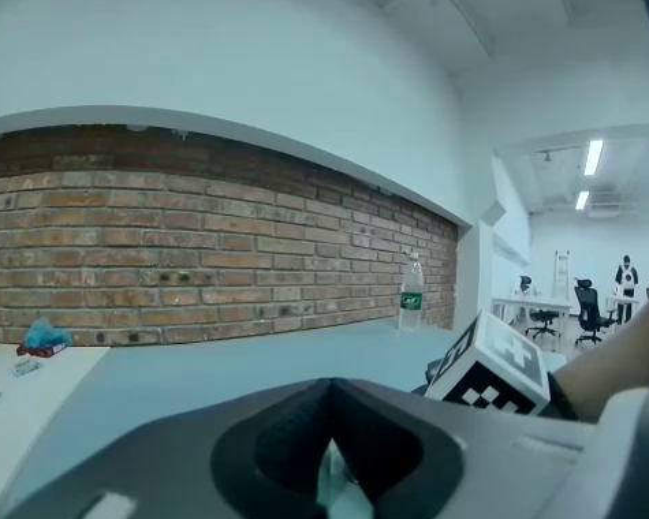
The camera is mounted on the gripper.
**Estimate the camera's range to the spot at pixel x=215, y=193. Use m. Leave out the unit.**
0.59

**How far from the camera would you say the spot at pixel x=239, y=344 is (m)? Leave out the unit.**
0.56

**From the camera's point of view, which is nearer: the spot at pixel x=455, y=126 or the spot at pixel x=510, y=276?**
spot at pixel x=455, y=126

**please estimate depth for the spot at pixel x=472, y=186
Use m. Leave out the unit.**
1.40

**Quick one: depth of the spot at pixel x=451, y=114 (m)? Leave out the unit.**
1.35

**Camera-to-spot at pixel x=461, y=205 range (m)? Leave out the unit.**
1.28

